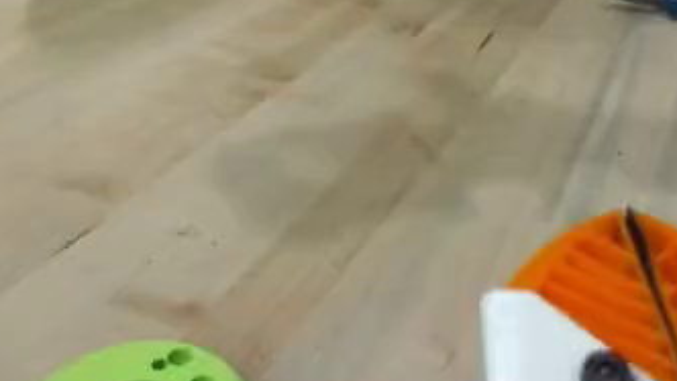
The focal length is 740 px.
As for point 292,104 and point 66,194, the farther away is point 292,104.
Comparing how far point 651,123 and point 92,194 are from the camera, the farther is point 651,123.
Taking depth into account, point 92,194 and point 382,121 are 205 millimetres apart.
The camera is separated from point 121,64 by 598 millimetres.
